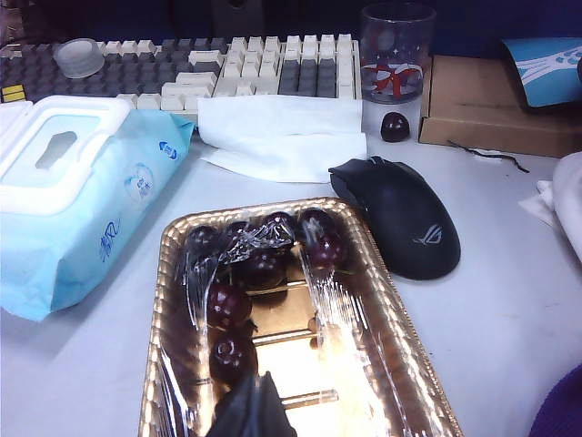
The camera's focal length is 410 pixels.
> Work out how far the spot at pixel (x=109, y=381) is from the camera's viewpoint. Use a full sentence.
In this image, the depth of the spot at pixel (x=109, y=381) is roughly 9.0 inches.
> Estimate the camera's range to the spot at pixel (x=41, y=101). Use a full sentence.
The scene depth at the spot at pixel (x=41, y=101) is 13.2 inches.
> Estimate the true distance between the spot at pixel (x=180, y=379) and the spot at pixel (x=419, y=284). Use a full sentence.
The distance of the spot at pixel (x=180, y=379) from the spot at pixel (x=419, y=284) is about 6.3 inches.
> Looking at this photo, what's the depth of the spot at pixel (x=180, y=379)? Use a full sentence.
The range from the camera to the spot at pixel (x=180, y=379) is 8.3 inches.
> Measure the straight-line distance from the spot at pixel (x=41, y=101) to the spot at pixel (x=262, y=75). Use a full sentence.
The Euclidean distance from the spot at pixel (x=41, y=101) to the spot at pixel (x=262, y=75) measures 8.0 inches.
> Report the point-to-point distance between the spot at pixel (x=110, y=270) and the spot at pixel (x=336, y=391). Use a full sentence.
The spot at pixel (x=110, y=270) and the spot at pixel (x=336, y=391) sit about 7.0 inches from each other.
> Checking: how far is the spot at pixel (x=419, y=284) from my camera right now? Use a full sentence.
From the viewpoint of this photo, the spot at pixel (x=419, y=284) is 10.9 inches away.
> Tell me how far into the scene the spot at pixel (x=110, y=270) sits, measured from the camera. Use a full sentence.
The distance between the lens and the spot at pixel (x=110, y=270) is 11.5 inches.
